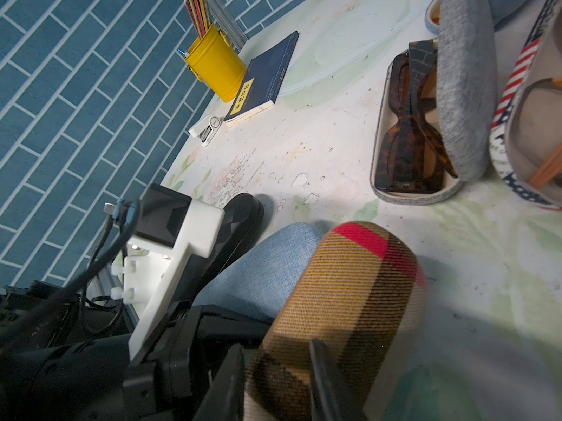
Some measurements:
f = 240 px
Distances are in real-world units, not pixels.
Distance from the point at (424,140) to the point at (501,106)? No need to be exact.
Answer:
0.04 m.
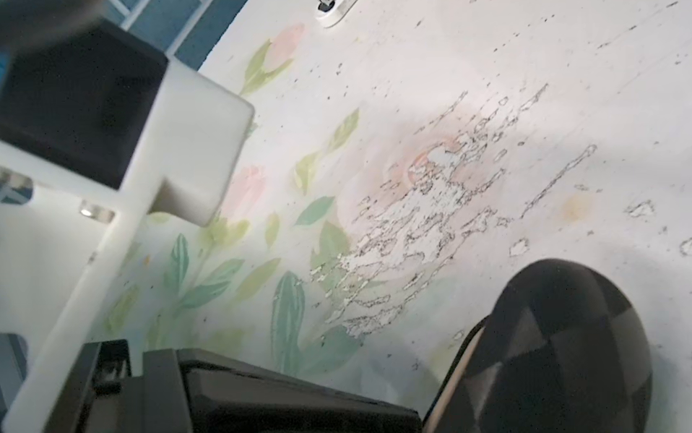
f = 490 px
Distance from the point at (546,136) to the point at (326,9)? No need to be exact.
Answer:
0.23 m.
